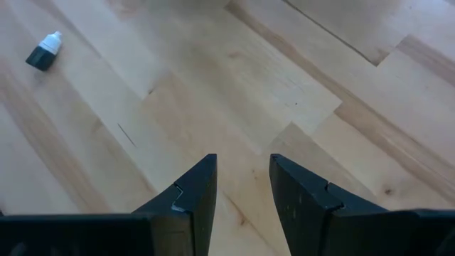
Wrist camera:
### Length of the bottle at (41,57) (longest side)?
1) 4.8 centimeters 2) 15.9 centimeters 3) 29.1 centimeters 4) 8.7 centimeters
1)

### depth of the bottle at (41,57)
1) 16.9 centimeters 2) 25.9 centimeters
2)

